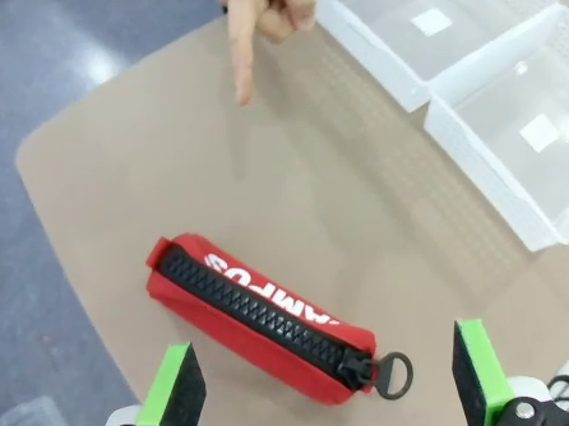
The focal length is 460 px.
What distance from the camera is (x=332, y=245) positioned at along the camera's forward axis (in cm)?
47.2

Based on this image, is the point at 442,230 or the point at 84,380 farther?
the point at 84,380

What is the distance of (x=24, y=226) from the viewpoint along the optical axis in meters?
1.445

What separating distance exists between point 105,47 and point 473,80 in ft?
5.377

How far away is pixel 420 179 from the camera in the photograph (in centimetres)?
49.7

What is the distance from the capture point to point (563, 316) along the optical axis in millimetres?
442

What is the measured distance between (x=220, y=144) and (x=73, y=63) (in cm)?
153.0

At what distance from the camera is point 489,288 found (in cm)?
45.5

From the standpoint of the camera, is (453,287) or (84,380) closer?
(453,287)

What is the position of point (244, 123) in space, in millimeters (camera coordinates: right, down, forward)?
(-46, -102, 521)

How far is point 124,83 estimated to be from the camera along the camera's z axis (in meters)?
0.543

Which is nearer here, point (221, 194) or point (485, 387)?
point (485, 387)

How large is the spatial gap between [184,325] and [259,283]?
0.089m

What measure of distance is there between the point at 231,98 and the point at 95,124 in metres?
0.170

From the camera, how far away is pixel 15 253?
55.53 inches

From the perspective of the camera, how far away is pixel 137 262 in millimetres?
465

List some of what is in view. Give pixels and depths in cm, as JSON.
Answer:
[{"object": "red pouch", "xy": [263, 318], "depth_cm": 34.7}]

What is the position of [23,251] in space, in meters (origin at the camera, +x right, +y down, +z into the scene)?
(-0.894, 0.133, 1.413)
